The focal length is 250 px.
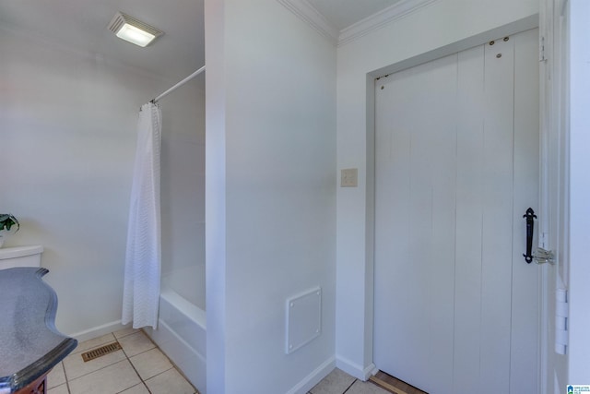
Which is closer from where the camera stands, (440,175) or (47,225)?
(440,175)

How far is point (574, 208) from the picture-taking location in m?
0.45

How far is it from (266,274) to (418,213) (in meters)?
0.99

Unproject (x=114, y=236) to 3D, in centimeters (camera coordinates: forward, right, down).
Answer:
(215, -157, 35)

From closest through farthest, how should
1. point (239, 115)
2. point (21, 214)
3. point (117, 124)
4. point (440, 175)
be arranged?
point (239, 115) → point (440, 175) → point (21, 214) → point (117, 124)

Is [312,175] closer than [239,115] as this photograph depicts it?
No

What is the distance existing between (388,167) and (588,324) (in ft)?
4.19

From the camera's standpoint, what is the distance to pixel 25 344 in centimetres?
60

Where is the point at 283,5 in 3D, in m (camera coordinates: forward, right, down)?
(1.37, -0.06, -1.06)

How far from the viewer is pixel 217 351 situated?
3.84ft

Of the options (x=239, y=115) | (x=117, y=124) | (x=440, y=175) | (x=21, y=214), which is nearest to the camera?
(x=239, y=115)

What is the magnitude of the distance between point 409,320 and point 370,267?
39 centimetres

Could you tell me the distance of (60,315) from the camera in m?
1.90

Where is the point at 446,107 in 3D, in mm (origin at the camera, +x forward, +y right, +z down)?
(1423, 876, -516)

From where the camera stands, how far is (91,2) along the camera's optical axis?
146 cm

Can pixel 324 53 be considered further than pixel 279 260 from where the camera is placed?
Yes

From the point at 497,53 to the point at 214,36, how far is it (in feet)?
4.69

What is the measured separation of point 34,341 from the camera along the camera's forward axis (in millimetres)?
609

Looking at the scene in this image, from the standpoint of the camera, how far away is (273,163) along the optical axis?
1.33m

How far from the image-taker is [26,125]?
5.79 feet

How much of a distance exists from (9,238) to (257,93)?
1980mm

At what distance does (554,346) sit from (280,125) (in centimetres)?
130

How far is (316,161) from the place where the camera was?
1.59 meters
